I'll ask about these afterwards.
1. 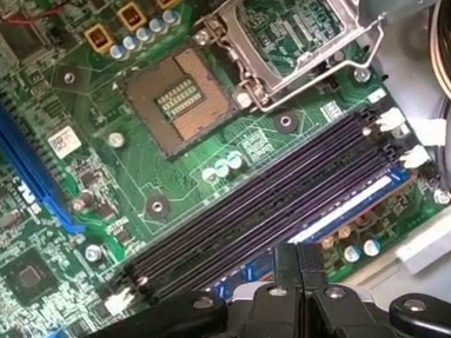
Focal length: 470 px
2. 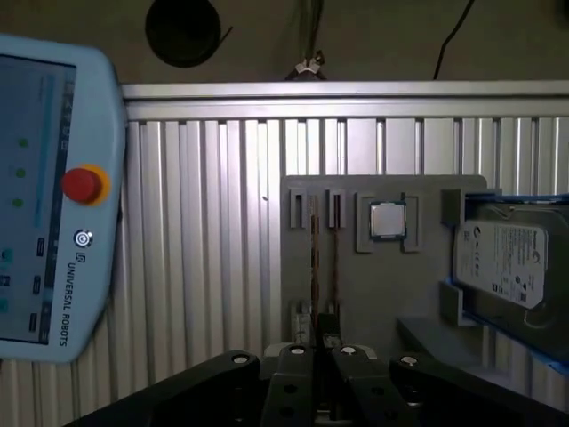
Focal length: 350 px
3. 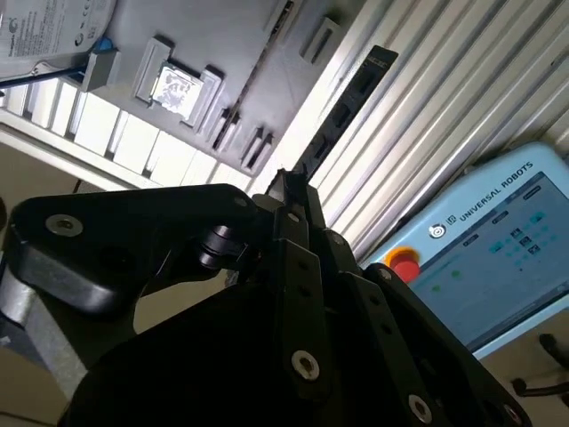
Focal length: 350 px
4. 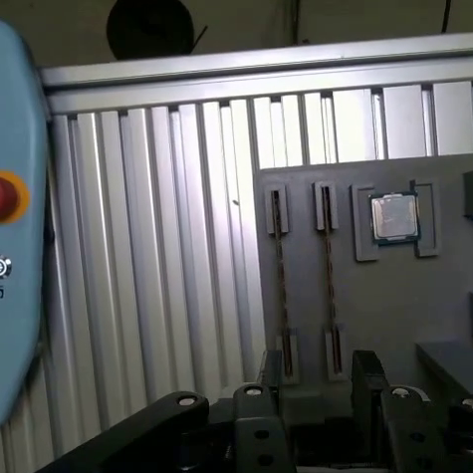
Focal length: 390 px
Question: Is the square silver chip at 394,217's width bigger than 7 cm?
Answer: No

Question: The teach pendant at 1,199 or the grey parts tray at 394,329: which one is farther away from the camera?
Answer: The grey parts tray

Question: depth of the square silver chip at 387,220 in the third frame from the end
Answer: ~33.8 cm

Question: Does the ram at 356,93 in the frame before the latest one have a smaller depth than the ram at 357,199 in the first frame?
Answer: Yes

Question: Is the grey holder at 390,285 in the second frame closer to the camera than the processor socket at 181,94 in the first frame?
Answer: No

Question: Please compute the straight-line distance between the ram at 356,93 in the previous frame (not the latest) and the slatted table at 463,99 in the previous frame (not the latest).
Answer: ~23.0 cm

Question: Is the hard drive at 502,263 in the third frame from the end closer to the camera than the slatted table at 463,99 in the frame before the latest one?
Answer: Yes

